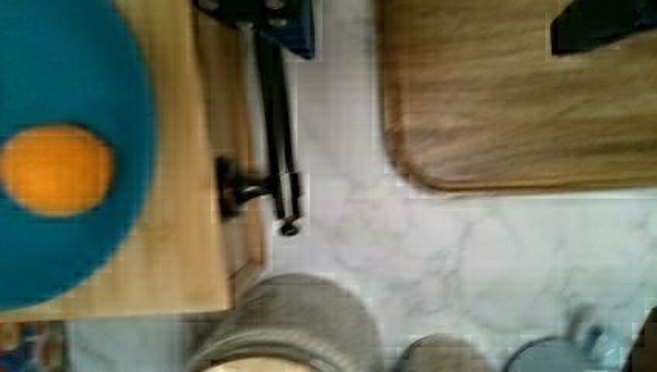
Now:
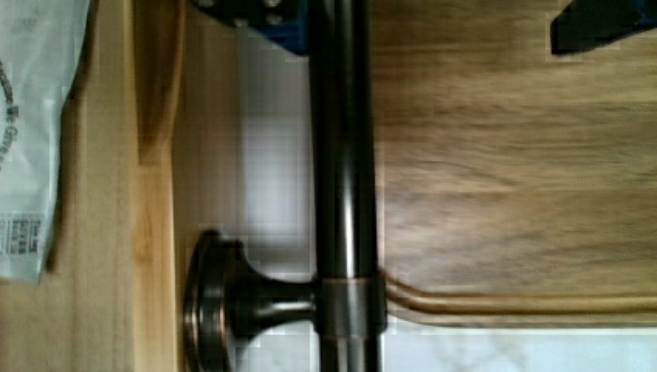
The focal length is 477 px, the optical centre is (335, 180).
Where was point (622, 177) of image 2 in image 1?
[549, 109]
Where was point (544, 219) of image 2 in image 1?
[507, 136]
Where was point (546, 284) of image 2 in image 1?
[510, 171]
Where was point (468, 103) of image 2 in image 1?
[460, 75]
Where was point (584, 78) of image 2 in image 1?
[525, 55]
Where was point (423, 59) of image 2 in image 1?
[434, 53]
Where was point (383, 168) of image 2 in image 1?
[416, 116]
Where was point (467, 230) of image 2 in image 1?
[464, 146]
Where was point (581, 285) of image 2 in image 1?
[530, 170]
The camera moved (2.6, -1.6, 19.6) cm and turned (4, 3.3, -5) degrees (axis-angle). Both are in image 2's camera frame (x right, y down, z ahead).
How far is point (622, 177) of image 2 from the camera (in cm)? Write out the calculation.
Match in image 1: (549, 109)
Lens distortion: small
With the camera's turn undone = (549, 109) rotated by (-4, -3.3, 5) degrees = (519, 161)
Disparity in x = 519 - 622 = -103 px
Pixels from centre = 519 - 335 = 184 px
Depth = (focal length × move right - pixels from centre × move ahead) / disparity = (477 × 2.6 - 184 × 19.6) / (-103) = (1240.2 - 3606.4) / (-103) = -2366.2 / (-103) = 23.0 cm
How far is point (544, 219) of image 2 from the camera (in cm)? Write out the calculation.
Match in image 1: (507, 136)
Lens distortion: small
With the camera's turn undone = (507, 136) rotated by (-4, -3.3, 5) degrees = (478, 184)
Disparity in x = 478 - 544 = -66 px
Pixels from centre = 478 - 335 = 143 px
Depth = (focal length × move right - pixels from centre × move ahead) / disparity = (477 × 2.6 - 143 × 19.6) / (-66) = (1240.2 - 2802.8) / (-66) = -1562.6 / (-66) = 23.7 cm
